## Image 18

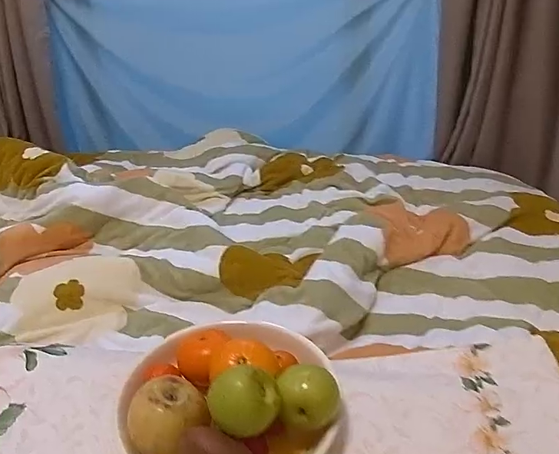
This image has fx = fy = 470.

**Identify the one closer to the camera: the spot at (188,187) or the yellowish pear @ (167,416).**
the yellowish pear @ (167,416)

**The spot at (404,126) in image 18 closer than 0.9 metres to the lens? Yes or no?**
no

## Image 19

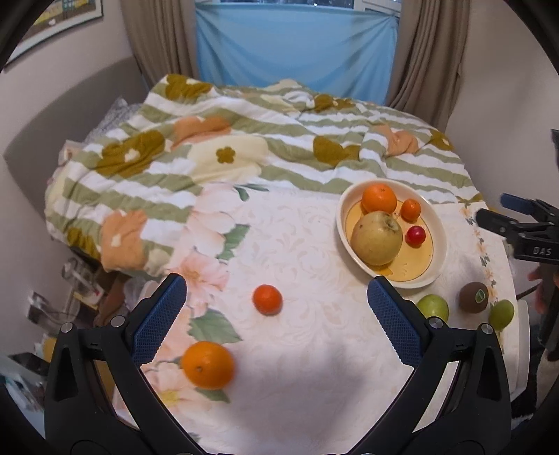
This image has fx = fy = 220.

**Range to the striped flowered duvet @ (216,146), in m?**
0.70 metres

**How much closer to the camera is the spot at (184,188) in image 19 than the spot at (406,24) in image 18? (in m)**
0.75 metres

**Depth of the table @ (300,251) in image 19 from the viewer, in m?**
0.30 metres

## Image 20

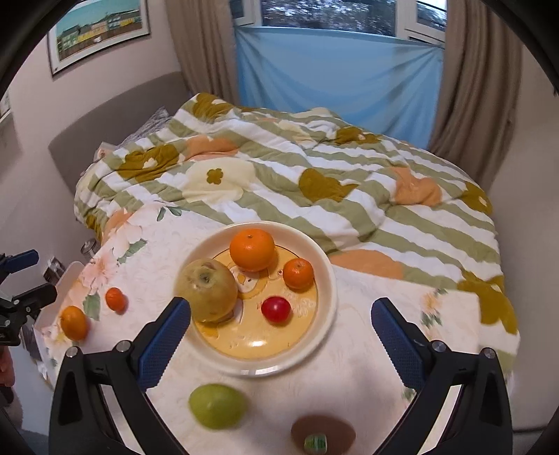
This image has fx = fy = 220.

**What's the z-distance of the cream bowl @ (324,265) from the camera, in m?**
0.25 metres

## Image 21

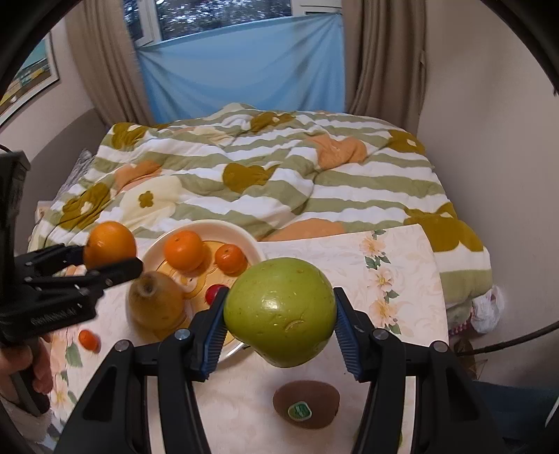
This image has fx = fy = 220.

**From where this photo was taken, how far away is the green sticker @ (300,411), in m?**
0.14 metres

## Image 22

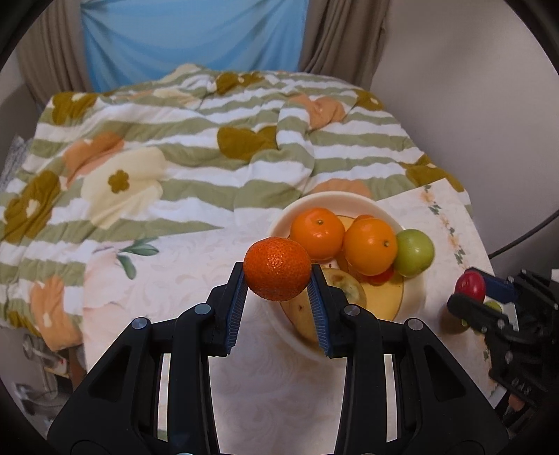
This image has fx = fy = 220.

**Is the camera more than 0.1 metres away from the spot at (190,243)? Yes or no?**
yes

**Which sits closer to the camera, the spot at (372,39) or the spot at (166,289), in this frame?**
the spot at (166,289)

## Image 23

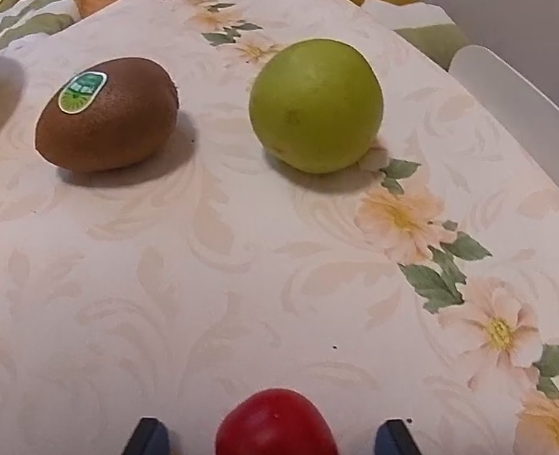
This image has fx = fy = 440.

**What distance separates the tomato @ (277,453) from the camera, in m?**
0.09 metres

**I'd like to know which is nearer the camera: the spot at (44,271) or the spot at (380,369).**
the spot at (380,369)

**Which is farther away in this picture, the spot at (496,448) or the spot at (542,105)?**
the spot at (542,105)

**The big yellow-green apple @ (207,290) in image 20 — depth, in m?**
0.21 metres

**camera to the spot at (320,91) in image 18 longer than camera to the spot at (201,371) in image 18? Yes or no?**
yes

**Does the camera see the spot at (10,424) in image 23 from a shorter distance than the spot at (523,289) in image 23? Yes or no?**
yes

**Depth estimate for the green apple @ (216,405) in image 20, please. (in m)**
0.15 metres

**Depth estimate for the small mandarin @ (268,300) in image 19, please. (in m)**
0.23 metres

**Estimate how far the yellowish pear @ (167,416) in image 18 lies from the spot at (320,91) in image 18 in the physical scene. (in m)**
1.38 metres

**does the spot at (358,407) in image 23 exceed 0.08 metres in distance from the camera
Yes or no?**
yes

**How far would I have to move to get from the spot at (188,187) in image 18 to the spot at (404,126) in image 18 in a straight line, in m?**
0.81 metres

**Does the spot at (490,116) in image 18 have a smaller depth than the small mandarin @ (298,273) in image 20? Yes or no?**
no

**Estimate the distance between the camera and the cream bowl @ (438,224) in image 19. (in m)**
0.29 metres

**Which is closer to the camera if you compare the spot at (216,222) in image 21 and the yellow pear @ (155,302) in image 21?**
the yellow pear @ (155,302) in image 21

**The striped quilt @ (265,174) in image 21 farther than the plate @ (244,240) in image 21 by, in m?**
0.38 metres

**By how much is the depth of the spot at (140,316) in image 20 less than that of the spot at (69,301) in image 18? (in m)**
0.58 metres

